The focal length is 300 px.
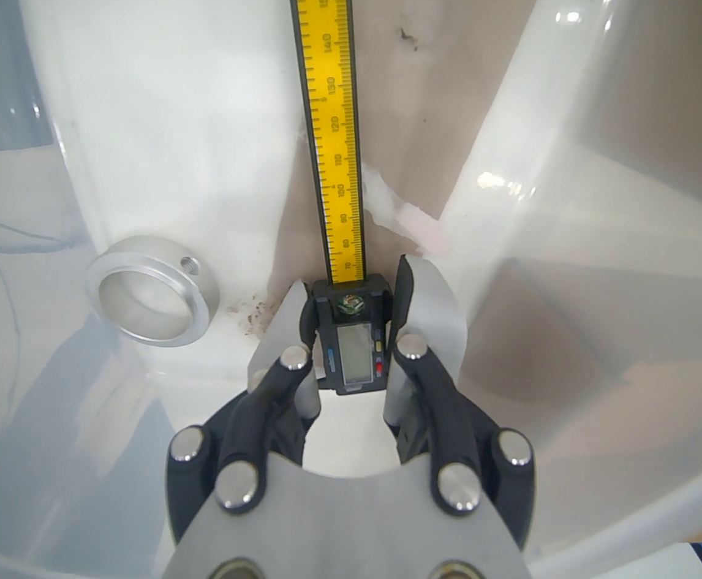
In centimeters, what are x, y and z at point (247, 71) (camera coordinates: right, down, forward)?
(-3.0, -6.4, 8.3)

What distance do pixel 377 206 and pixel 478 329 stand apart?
7.9cm

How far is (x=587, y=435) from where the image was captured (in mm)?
81

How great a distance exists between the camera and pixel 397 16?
7.7 centimetres

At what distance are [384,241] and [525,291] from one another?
59mm

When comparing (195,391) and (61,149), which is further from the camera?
(195,391)

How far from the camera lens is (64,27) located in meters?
0.072

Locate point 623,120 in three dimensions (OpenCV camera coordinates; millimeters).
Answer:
(78, -49, 77)

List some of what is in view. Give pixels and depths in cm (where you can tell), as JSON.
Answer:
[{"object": "digital caliper", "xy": [335, 160], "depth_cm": 8.8}, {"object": "silver metal ring", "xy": [149, 290]}]

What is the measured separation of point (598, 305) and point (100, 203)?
170 millimetres

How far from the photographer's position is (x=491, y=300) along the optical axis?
5.20 inches

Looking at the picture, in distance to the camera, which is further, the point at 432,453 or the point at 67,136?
the point at 67,136

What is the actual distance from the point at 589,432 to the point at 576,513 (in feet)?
0.082

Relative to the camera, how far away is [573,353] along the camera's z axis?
89 mm

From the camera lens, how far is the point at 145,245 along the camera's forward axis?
0.357 feet

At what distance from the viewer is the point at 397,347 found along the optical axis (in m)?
0.088

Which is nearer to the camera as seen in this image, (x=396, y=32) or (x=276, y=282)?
(x=396, y=32)

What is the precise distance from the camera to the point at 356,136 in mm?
85
